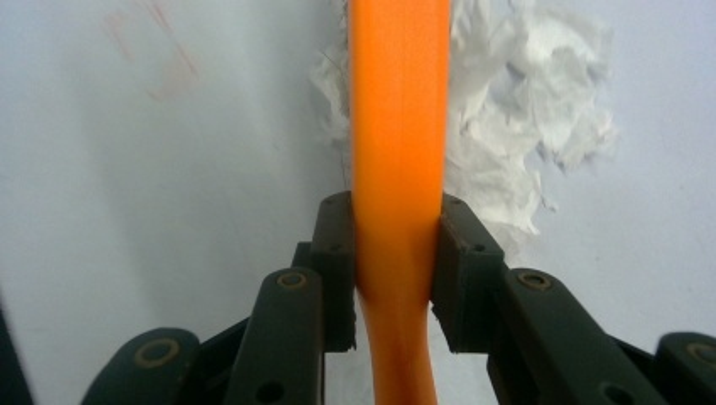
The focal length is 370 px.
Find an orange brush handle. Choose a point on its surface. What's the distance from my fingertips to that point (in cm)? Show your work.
Where the fingertips would meet: pixel (386, 223), depth ~ 11.2 cm
Orange brush handle: pixel (399, 39), depth ~ 7.8 cm
Ahead = object depth - fingertip depth = 7.8 - 11.2 = -3.4 cm
Right of the fingertips ~ 0.0 cm
Down from the fingertips ~ -4.1 cm
Total distance = sqrt(ahead**2 + right**2 + down**2) = sqrt((-3.4)**2 + 0.0**2 + (-4.1)**2) = 5.3 cm
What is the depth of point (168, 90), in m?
0.169
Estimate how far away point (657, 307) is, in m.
0.170
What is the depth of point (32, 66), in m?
0.168
